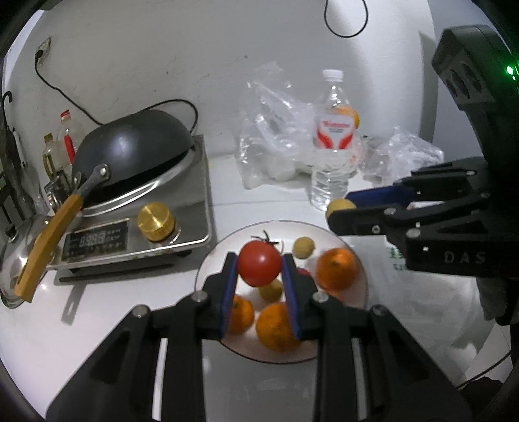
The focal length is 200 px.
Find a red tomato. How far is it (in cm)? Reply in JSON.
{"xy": [258, 258], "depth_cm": 11.0}
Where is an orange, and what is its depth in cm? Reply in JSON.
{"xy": [272, 326], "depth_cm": 13.4}
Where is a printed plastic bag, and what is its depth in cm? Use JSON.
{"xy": [274, 129], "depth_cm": 33.5}
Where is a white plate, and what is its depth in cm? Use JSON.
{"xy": [246, 345], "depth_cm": 14.0}
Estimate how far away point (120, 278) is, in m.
0.225
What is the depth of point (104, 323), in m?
0.164
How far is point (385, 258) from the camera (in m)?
0.226
